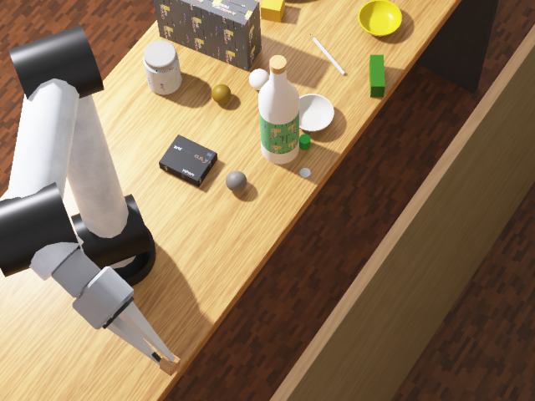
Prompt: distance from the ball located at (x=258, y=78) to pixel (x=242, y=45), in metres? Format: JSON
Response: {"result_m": 0.08}

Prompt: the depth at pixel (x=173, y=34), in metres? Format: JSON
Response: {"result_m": 2.49}

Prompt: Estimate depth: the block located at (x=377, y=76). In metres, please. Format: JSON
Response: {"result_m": 2.41}

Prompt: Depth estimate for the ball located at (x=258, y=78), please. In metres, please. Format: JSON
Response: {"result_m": 2.42}

